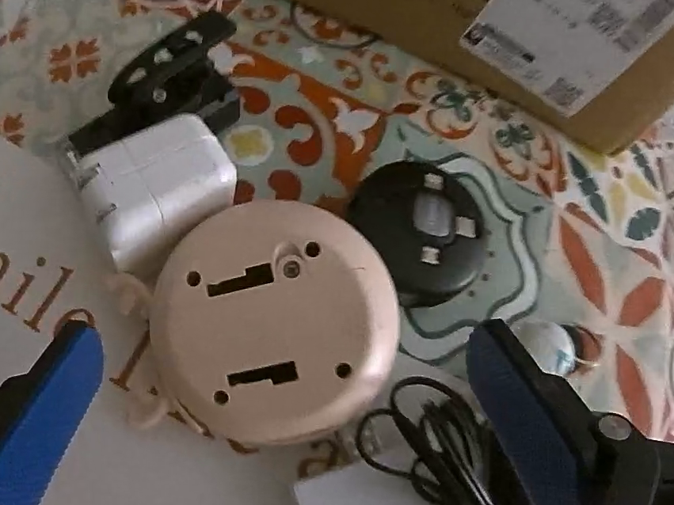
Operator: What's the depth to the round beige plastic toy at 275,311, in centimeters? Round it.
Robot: About 13 centimeters.
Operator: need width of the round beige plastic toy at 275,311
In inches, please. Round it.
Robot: About 3 inches.
